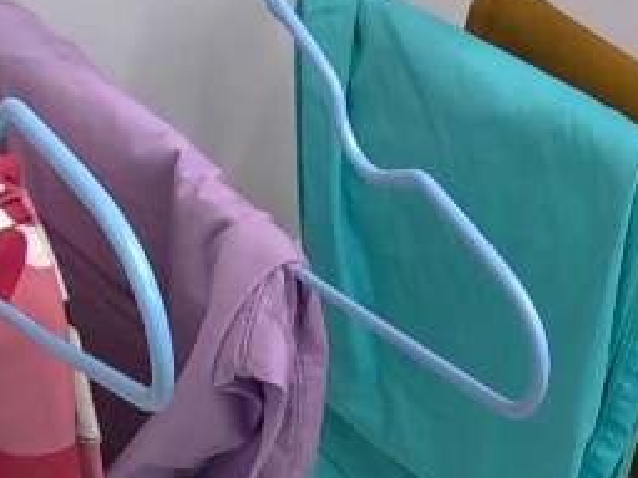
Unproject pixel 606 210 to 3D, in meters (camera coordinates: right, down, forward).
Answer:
(0.117, -0.011, 0.395)

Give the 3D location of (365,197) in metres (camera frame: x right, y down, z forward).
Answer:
(0.025, -0.021, 0.529)

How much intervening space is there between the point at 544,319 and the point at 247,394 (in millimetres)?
171

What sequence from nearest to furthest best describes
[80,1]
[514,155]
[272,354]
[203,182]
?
[272,354], [203,182], [514,155], [80,1]

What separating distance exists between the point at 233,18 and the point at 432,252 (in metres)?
0.313

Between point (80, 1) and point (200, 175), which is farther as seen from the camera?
point (80, 1)

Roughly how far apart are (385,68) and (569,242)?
145mm

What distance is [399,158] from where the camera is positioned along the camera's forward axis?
1.641 feet

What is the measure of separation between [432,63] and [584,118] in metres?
0.091

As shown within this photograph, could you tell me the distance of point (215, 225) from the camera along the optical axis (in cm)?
31.6

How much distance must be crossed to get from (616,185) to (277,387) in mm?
184

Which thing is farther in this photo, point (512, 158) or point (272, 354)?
point (512, 158)

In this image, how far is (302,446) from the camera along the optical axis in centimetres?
36.4

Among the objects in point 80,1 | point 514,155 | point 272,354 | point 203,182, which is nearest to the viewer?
point 272,354

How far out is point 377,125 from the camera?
510 mm

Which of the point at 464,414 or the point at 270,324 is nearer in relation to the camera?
the point at 270,324

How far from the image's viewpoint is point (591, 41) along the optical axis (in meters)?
0.511

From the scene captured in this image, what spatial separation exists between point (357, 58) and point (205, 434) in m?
0.262

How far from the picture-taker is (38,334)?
0.274 metres

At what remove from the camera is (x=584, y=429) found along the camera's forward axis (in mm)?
406

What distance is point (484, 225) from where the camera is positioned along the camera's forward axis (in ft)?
1.491

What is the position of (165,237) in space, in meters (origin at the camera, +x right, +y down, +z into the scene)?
(-0.053, 0.000, 0.348)

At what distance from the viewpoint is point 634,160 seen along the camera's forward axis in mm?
389
